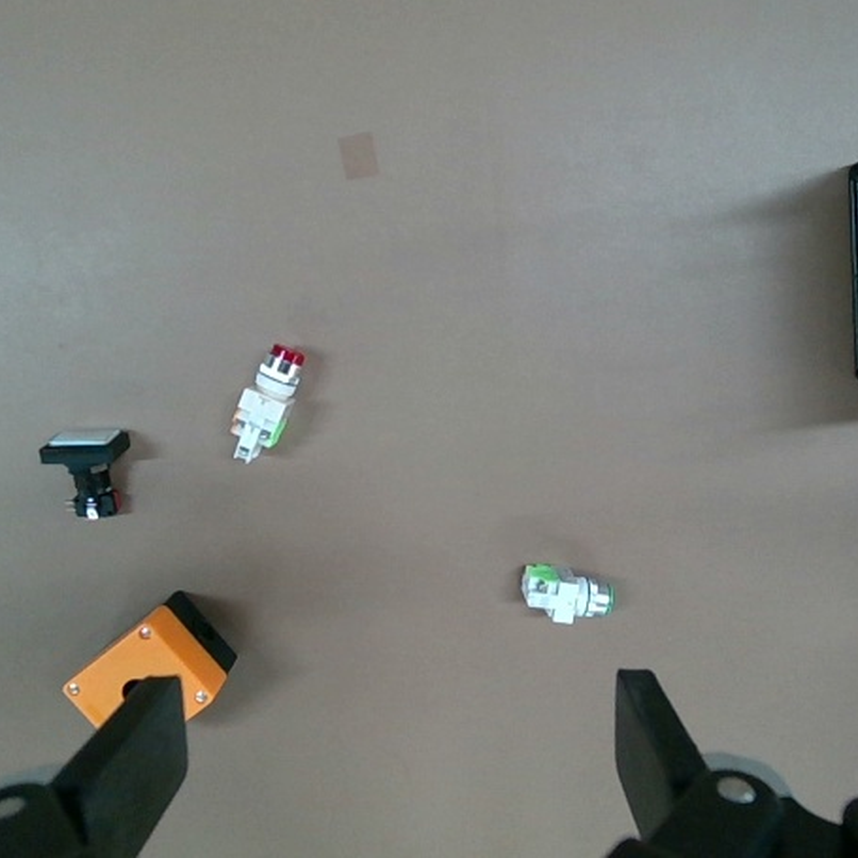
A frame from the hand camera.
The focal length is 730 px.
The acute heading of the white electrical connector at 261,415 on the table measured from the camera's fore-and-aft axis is 16 degrees.
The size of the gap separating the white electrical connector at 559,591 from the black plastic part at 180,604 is 21.8cm.
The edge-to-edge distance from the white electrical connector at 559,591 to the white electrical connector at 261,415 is 19.9cm.
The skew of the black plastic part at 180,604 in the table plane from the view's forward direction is 43 degrees.
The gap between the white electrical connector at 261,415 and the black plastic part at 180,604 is 11.9cm.
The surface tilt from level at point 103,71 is 0 degrees.
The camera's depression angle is 80 degrees.
